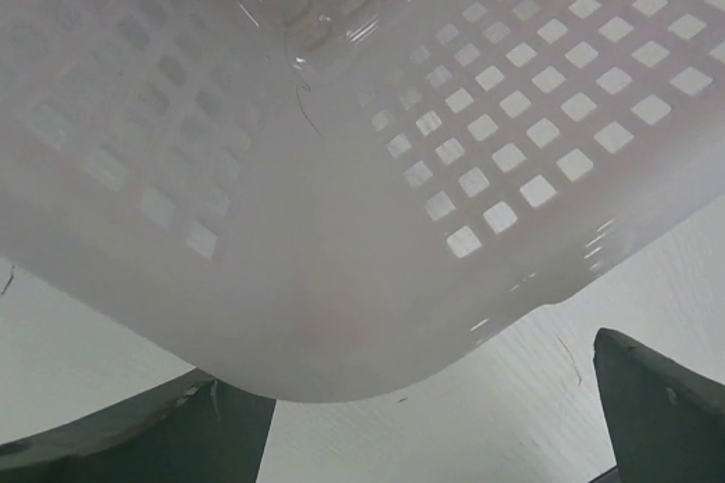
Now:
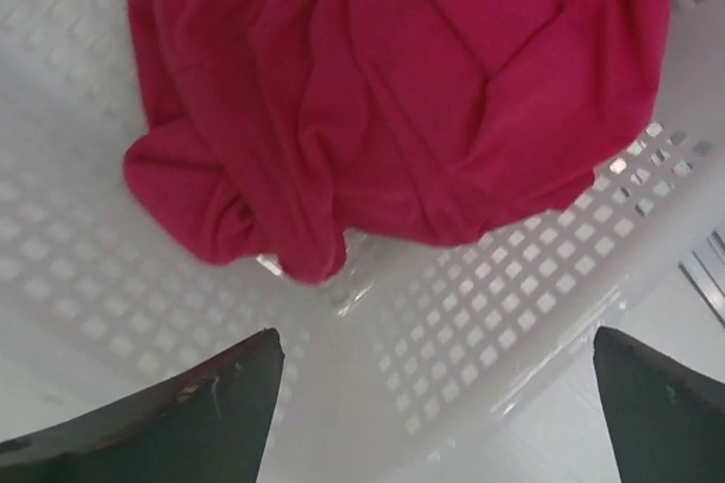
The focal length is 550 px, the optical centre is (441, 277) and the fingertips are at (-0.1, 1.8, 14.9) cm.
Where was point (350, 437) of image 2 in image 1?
[342, 255]
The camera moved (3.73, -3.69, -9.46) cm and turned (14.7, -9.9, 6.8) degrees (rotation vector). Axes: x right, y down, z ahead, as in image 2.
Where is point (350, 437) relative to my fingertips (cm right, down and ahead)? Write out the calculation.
In image 1: (342, 255)
Lens distortion: small
With the camera's turn undone = (342, 255) rotated by (-14.7, 9.9, -6.8) degrees = (444, 404)
Shift in x = 444 - 350 = 94 px
Pixels from centre = 444 - 441 = 3 px
Depth = (focal length * move right - pixels from centre * move ahead) / shift = (550 * 3.73 - 3 * (-9.46)) / 94 = (2051.5 - (-28.38)) / 94 = 2079.88 / 94 = 22.1 cm
Right of the camera = (x - centre x) * depth / focal length = (350 - 441) * 22.1 / 550 = -3.7 cm
Down from the camera = (y - centre y) * depth / focal length = (437 - 277) * 22.1 / 550 = 6.4 cm
From the fingertips = (right, down, depth) - fingertips = (-3.7, 6.4, 22.1) - (-0.1, 1.8, 14.9) = (-3.6, 4.6, 7.2) cm
Is that point where the fingertips would close? no
